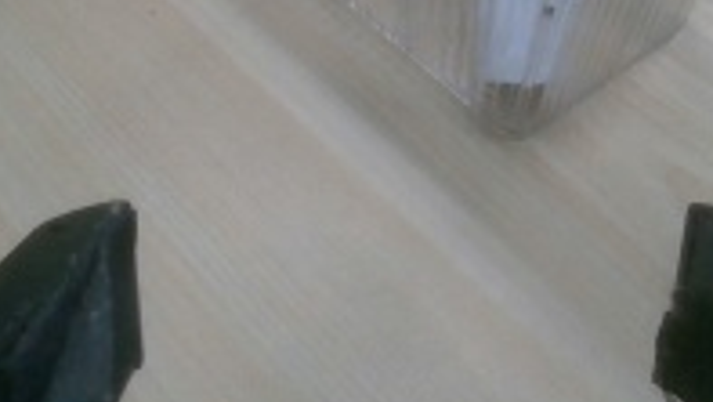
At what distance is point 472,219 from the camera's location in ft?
0.69

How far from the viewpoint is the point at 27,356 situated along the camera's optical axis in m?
0.07

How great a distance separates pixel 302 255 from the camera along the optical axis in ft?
0.67

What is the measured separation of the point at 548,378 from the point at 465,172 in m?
0.06

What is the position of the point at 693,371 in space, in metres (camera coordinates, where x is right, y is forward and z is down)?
(0.040, 0.094, 0.020)

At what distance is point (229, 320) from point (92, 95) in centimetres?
8.7

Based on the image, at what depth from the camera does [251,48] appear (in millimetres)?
243

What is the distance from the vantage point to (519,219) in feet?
0.69

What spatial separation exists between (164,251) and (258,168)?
0.04 meters

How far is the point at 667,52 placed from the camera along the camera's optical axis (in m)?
0.24

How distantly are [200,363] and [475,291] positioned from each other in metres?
0.07

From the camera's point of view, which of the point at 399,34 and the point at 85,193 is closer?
the point at 85,193

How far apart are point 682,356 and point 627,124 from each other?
14.3 cm

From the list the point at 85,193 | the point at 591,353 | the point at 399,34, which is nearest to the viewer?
the point at 591,353

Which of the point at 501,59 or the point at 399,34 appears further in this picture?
the point at 399,34

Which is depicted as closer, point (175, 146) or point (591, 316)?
point (591, 316)

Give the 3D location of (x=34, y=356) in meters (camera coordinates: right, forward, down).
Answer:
(-0.028, 0.068, 0.014)

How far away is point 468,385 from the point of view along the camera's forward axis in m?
0.19

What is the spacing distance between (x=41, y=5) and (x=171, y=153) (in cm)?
7.9

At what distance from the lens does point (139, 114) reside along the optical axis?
230 mm

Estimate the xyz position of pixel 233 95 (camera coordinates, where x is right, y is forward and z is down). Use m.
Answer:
(-0.037, 0.233, -0.031)

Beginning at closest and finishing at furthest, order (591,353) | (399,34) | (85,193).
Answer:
(591,353) < (85,193) < (399,34)

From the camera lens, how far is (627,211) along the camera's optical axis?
0.696 ft
